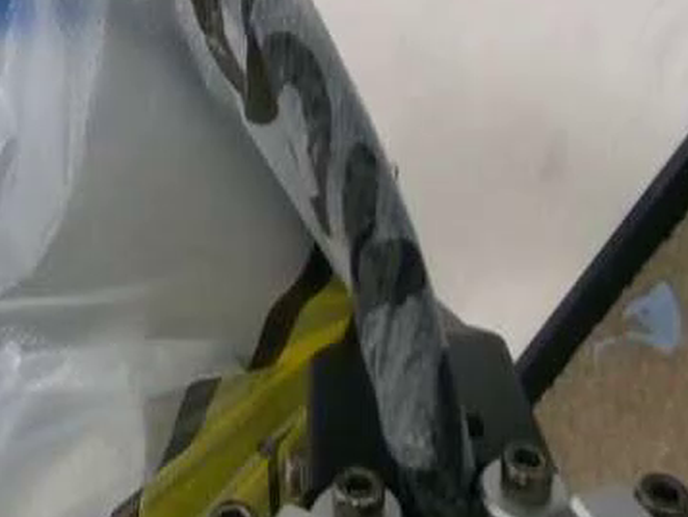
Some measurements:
Question: depth of the spot at (x=482, y=70)
(in mm) Just the number.
Answer: 446

Question: At what distance from the camera does the spot at (x=550, y=74) appear (mm)? Just the number.
Answer: 469

Question: Quick one: depth of the spot at (x=602, y=37) (mm)? Just the number.
Answer: 475

